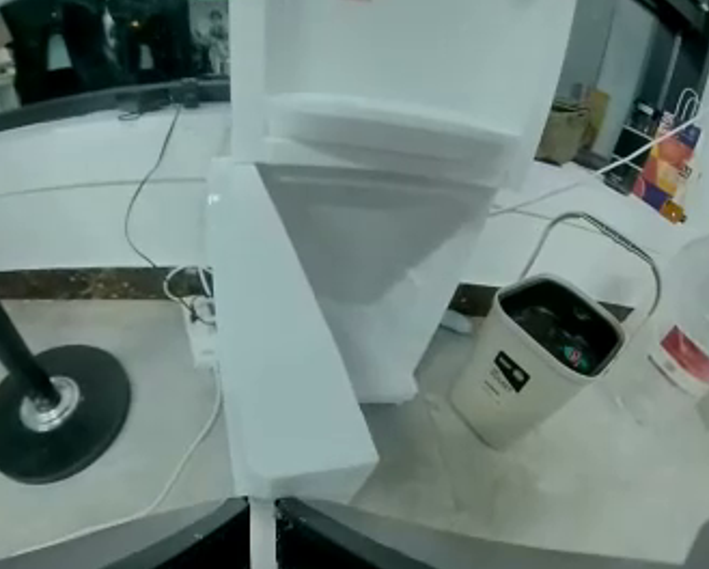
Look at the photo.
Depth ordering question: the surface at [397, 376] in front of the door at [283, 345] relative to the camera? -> no
